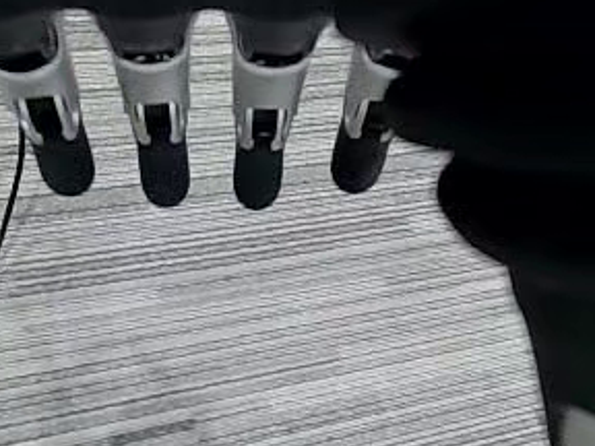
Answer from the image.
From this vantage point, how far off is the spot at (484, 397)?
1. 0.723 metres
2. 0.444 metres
1
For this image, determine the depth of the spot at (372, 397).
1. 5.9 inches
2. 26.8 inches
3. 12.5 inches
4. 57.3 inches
2
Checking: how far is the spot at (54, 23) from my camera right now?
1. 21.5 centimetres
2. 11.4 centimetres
2
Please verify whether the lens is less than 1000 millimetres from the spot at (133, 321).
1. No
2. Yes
2
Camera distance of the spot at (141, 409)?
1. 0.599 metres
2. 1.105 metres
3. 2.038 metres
1
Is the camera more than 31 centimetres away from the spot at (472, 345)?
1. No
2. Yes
2
